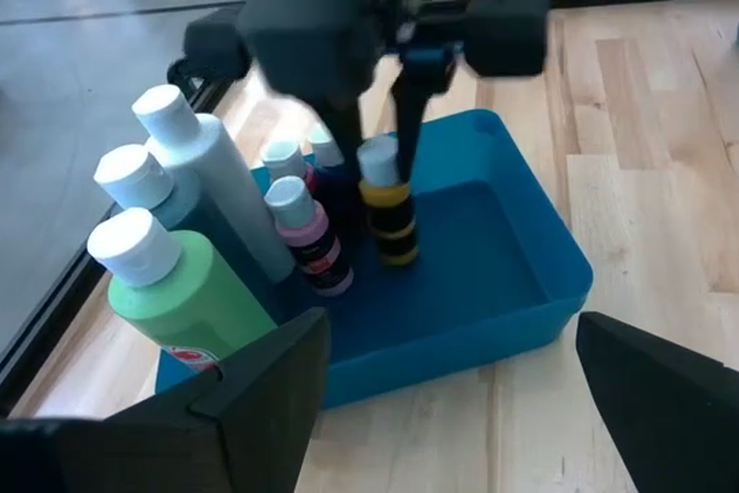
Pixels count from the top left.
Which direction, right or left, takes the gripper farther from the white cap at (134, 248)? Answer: right
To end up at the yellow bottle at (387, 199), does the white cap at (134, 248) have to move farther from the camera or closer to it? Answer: farther
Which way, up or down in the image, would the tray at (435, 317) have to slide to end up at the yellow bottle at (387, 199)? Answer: up
